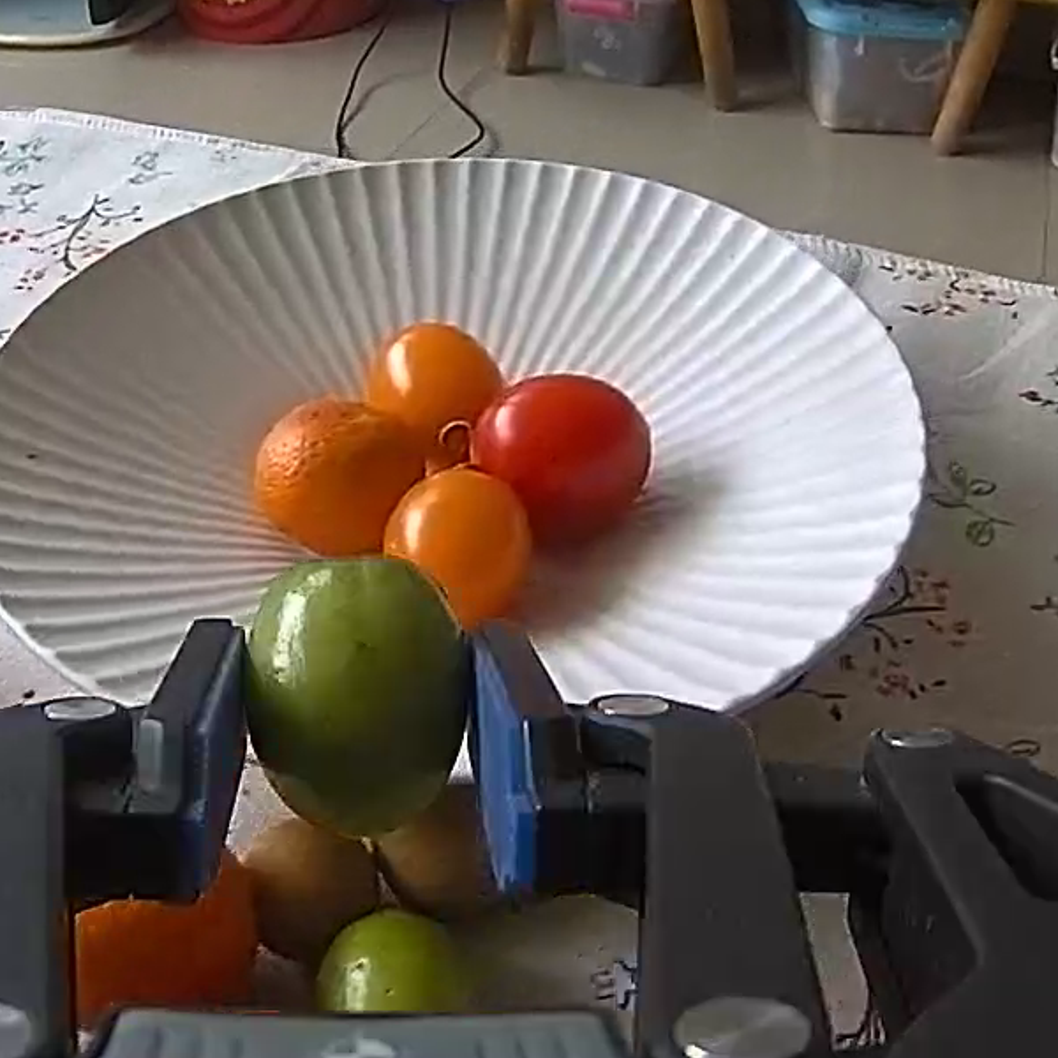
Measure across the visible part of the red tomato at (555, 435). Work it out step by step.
Physical size ≈ 3.7 cm
Opposite edges: (514, 384), (621, 517)
Apparent size = √((621 − 514)² + (517 − 384)²) = 171 px
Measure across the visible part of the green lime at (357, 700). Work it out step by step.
Physical size ≈ 3.1 cm
Opposite edges: (357, 558), (357, 836)
Apparent size = 836 − 558 = 278 px
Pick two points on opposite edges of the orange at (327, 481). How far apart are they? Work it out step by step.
Physical size ≈ 3.2 cm
Opposite edges: (294, 539), (369, 410)
Apparent size = √((369 − 294)² + (539 − 410)²) = 149 px
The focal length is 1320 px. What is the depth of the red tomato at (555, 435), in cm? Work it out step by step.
Distance from the camera = focal length × physical size / apparent size = 1320 × 3.7 / 171 = 28.6 cm
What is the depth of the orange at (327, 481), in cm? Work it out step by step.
Distance from the camera = focal length × physical size / apparent size = 1320 × 3.2 / 149 = 28.3 cm
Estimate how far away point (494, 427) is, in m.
0.28
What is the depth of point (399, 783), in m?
0.13
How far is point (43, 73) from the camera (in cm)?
143.4
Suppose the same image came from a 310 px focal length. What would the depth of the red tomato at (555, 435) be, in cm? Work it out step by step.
Distance from the camera = focal length × physical size / apparent size = 310 × 3.7 / 171 = 6.7 cm
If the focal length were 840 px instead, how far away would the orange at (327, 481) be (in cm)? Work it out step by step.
Distance from the camera = focal length × physical size / apparent size = 840 × 3.2 / 149 = 18.0 cm
